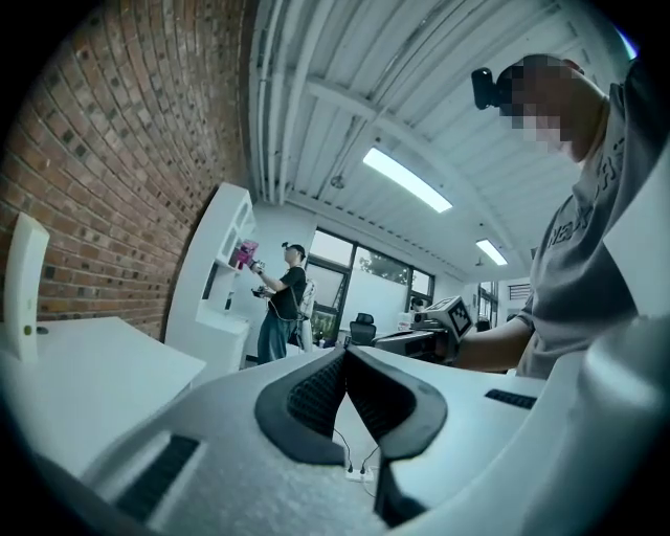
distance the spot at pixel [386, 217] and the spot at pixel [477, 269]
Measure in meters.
About 3.41 meters.
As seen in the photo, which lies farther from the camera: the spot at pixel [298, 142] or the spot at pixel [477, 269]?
The spot at pixel [477, 269].
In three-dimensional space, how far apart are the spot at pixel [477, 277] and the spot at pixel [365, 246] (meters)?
About 3.99 meters.
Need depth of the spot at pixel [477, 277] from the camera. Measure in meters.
About 4.08 meters.
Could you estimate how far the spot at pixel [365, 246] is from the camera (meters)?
About 3.38 meters.
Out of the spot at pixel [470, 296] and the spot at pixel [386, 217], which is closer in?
The spot at pixel [386, 217].
